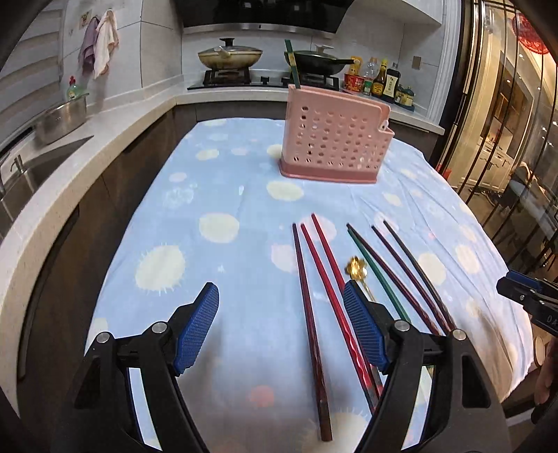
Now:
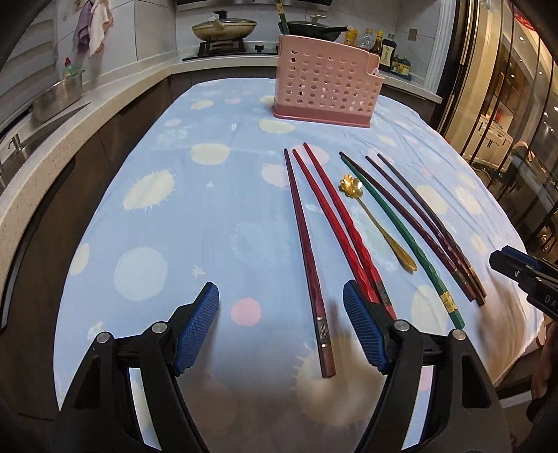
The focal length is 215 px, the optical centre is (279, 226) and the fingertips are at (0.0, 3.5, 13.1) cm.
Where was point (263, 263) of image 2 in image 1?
[274, 354]
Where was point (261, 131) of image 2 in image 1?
[269, 197]
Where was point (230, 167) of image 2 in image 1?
[240, 246]
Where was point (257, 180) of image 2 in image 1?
[267, 265]
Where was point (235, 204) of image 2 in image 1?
[247, 293]
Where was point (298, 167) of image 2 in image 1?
[307, 247]
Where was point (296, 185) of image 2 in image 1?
[304, 268]
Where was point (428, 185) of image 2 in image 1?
[430, 251]
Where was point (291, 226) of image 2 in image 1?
[299, 316]
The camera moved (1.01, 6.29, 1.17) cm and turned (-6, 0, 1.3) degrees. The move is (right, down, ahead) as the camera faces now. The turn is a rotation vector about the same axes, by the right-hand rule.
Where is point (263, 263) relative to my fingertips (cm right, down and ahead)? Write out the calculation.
Match in image 1: (274, 354)
Lens distortion: too large to triangulate
Depth ≈ 15.3 cm
Right of the camera = (x - centre x) * depth / focal length = (263 - 279) * 15.3 / 215 = -1.1 cm
Down from the camera = (y - centre y) * depth / focal length = (263 - 226) * 15.3 / 215 = 2.6 cm
Offset = (right, down, depth) - fingertips = (-1.1, 2.6, 15.3) - (0.0, 3.5, 13.1) = (-1.1, -0.9, 2.2) cm
If I closed now, would that point be between the fingertips? no
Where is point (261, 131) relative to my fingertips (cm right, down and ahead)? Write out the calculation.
Match in image 1: (269, 197)
Lens distortion: too large to triangulate
Depth ≈ 28.2 cm
Right of the camera ≈ -2.6 cm
Down from the camera ≈ -13.4 cm
Offset = (right, down, depth) - fingertips = (-2.6, -13.4, 28.2) - (0.0, 3.5, 13.1) = (-2.6, -16.9, 15.1) cm
If I closed now, would that point be between the fingertips? no
